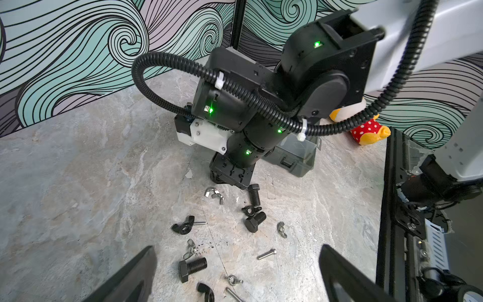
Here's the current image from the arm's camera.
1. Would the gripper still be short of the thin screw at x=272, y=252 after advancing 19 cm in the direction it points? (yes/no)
No.
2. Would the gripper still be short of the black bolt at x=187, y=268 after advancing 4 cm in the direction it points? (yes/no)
Yes.
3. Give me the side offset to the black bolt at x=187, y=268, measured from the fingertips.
Left by 7.5 cm.
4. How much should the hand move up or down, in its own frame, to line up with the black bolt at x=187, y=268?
Down by 16.4 cm.
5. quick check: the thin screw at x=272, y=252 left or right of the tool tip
Right.
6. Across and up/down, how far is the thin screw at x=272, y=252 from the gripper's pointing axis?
Right by 6.0 cm, down by 19.4 cm.
